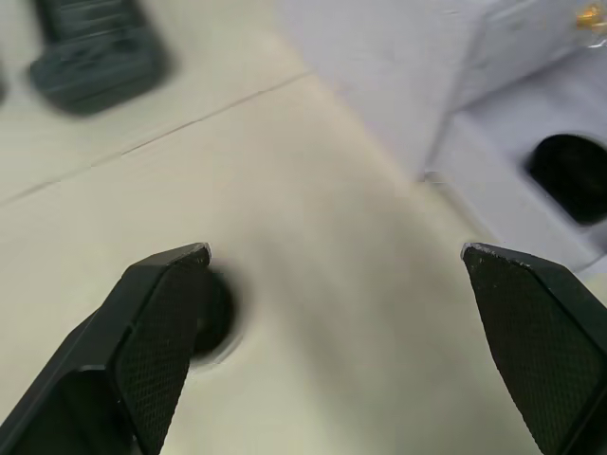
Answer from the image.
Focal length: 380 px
How much farther from the viewer is point 72,26 than point 431,114? Tell me briefly.

About 10.8 cm further away.

Please report the distance between the lens and point 64,74. Answer in a sentence.

I'd say 27.0 cm.

Need the farther of point 168,262 and point 395,52 from the camera. Answer in a sentence.

Point 395,52, it's more distant.

Let me check the distance from point 64,74 to point 168,262. Tell me briefly.

About 26.8 cm apart.

Find the distance between point 558,371 and the camera. Answer in a sentence.

The depth is 6.4 cm.

Let me know the depth of point 73,75. Tell me briefly.

About 26.9 cm.

